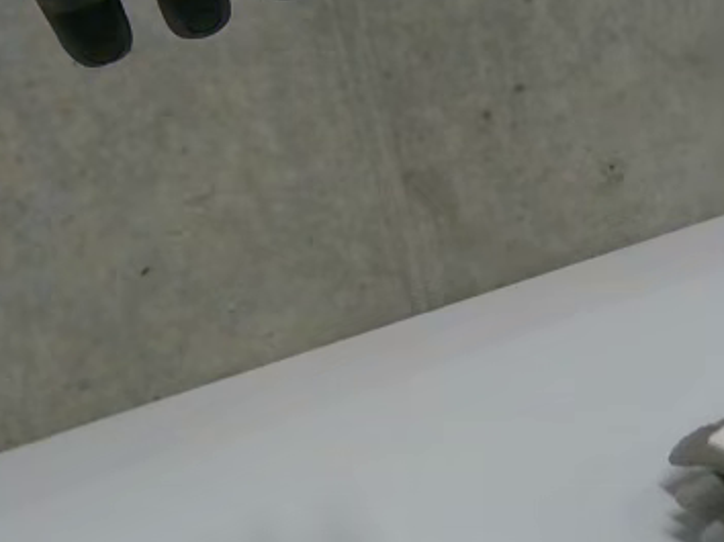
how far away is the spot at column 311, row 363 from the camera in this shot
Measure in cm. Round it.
63cm
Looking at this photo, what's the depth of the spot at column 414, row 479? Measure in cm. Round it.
39cm
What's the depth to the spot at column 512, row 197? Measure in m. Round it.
0.71m
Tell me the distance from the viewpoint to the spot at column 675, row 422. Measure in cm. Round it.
36cm
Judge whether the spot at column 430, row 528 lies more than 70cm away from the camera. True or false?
False
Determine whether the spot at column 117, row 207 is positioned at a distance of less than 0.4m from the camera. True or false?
False
